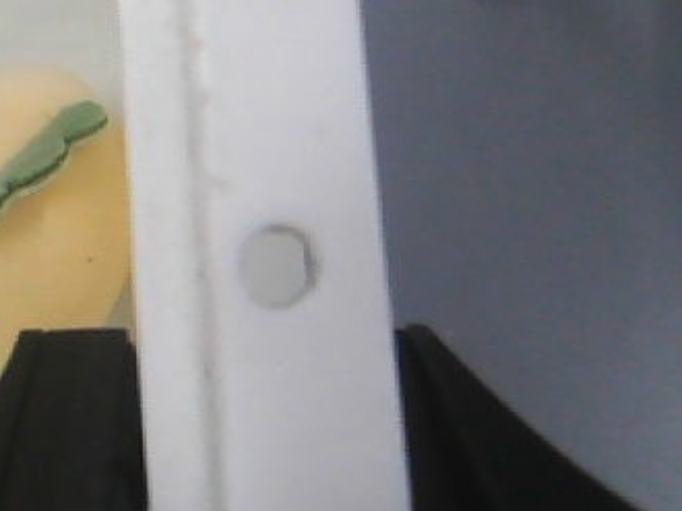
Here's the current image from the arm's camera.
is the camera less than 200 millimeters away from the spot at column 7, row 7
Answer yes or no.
No
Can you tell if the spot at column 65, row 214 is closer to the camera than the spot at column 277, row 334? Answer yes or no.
No
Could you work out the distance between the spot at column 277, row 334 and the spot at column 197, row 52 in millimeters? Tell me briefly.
About 28 millimeters, straight-line.
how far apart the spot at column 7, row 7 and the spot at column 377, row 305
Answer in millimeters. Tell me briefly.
The distance is about 238 millimeters.
